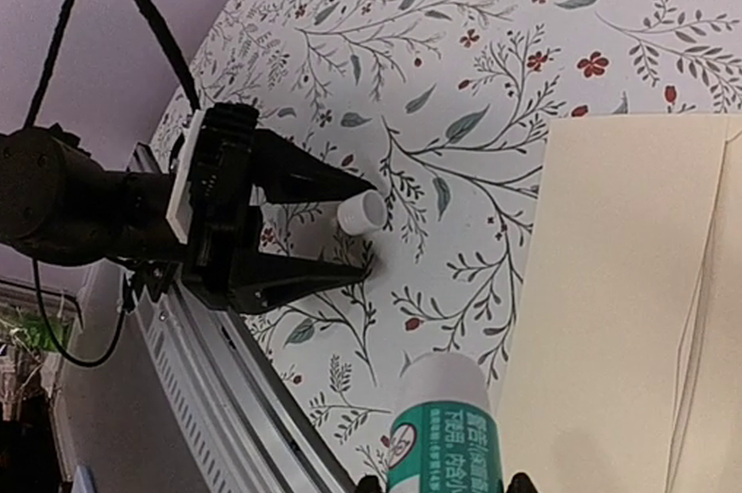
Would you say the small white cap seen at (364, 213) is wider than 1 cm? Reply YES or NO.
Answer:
YES
